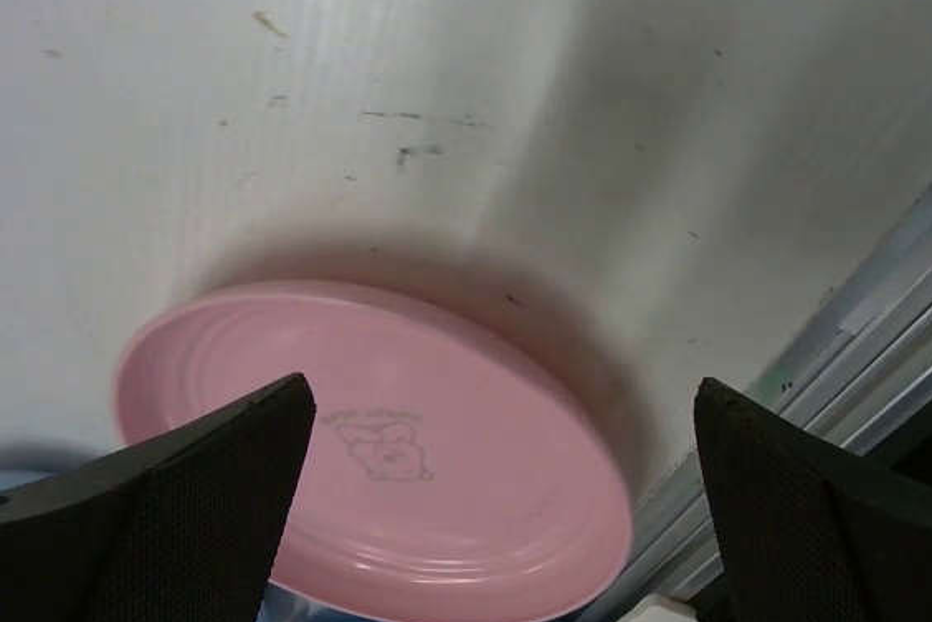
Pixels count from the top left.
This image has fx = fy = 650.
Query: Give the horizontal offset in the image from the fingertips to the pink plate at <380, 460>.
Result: left by 2.2 in
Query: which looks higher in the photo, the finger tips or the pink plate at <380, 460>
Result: the finger tips
